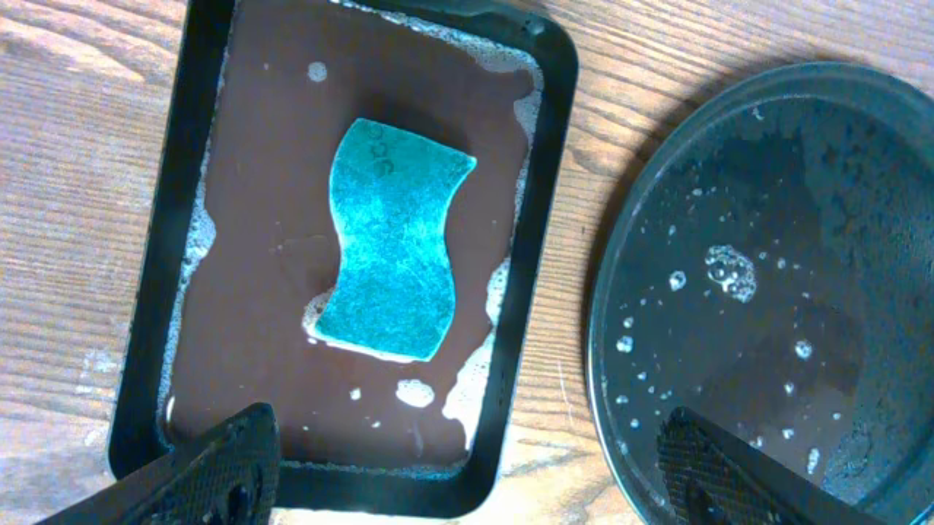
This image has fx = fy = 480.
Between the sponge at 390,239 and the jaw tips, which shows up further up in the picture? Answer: the sponge at 390,239
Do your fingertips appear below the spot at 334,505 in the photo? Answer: no
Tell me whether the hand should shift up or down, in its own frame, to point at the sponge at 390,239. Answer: down
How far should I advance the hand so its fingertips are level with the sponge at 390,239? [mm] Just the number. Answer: 157
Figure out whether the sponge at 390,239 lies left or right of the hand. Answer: left
